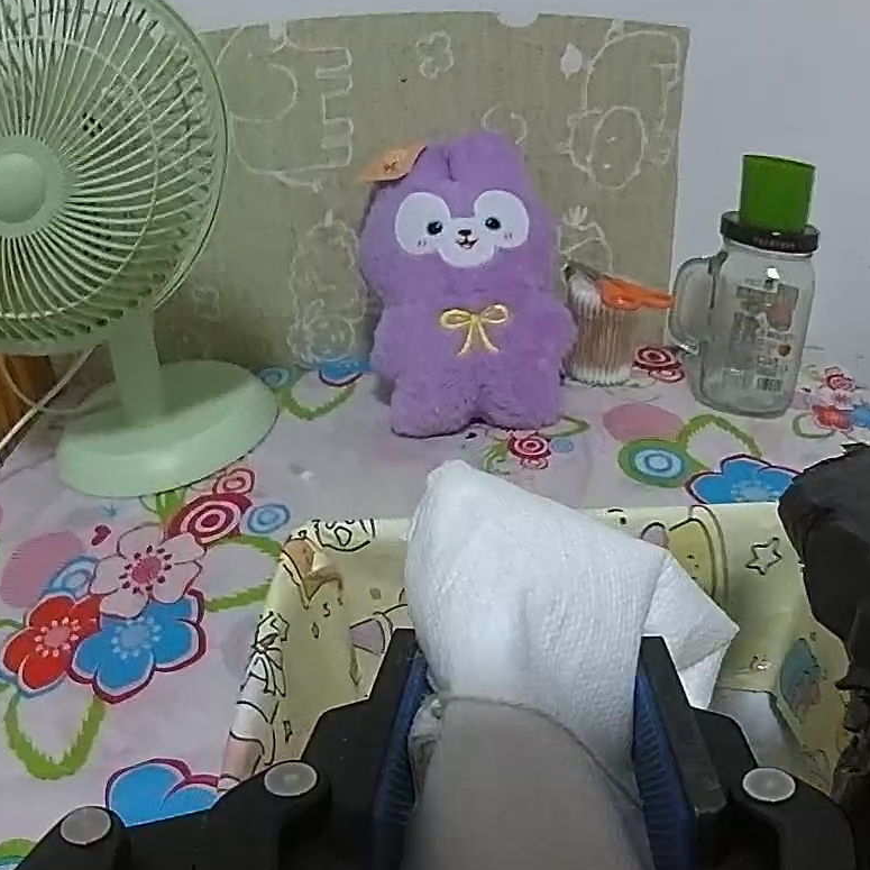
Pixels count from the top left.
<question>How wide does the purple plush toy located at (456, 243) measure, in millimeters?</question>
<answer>120mm.</answer>
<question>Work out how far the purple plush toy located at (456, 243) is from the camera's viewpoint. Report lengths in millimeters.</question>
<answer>437mm.</answer>
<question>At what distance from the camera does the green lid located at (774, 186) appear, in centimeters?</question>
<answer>41.3cm.</answer>
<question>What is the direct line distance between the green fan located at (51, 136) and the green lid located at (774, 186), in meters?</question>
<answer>0.429m.</answer>
